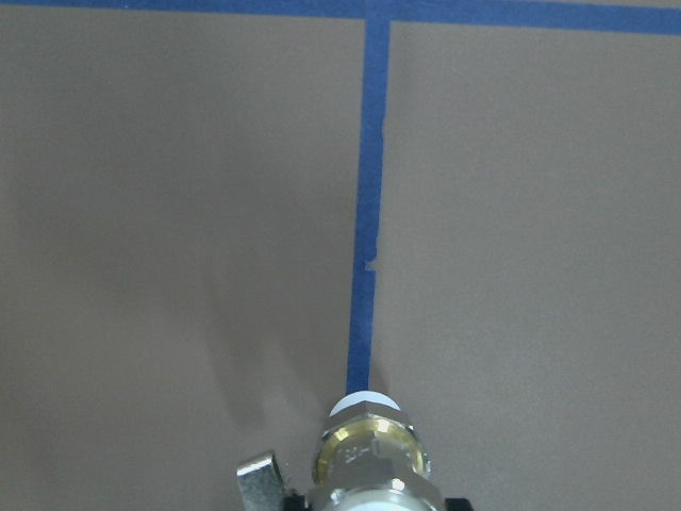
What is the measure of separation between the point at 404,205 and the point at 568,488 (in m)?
0.15

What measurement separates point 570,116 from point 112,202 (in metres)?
0.19

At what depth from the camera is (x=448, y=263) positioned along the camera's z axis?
21.2 cm

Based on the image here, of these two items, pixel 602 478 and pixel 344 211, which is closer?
pixel 344 211

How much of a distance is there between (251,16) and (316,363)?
0.15 meters

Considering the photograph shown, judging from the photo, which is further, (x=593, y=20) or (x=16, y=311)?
(x=16, y=311)

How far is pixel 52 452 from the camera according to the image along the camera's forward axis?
0.23 m

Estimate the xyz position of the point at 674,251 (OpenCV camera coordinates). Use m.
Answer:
(0.143, -0.002, 0.211)

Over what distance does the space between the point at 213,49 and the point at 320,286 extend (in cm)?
10.6

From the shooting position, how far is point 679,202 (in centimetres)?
20.7

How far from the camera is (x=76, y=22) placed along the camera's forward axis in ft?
0.64

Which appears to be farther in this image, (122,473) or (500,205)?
(122,473)

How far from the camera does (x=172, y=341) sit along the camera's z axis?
0.22m

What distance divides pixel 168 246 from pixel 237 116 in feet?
0.20

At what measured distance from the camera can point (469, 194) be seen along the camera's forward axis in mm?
207

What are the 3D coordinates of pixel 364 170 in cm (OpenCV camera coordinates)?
(1.0, -3.6, 20.5)

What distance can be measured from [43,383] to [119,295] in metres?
0.06

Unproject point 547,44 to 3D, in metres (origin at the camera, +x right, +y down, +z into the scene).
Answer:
(0.083, -0.085, 0.197)

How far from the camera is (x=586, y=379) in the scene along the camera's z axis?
0.22 metres

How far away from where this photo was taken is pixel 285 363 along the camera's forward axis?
0.22m

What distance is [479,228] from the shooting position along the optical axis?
8.24 inches
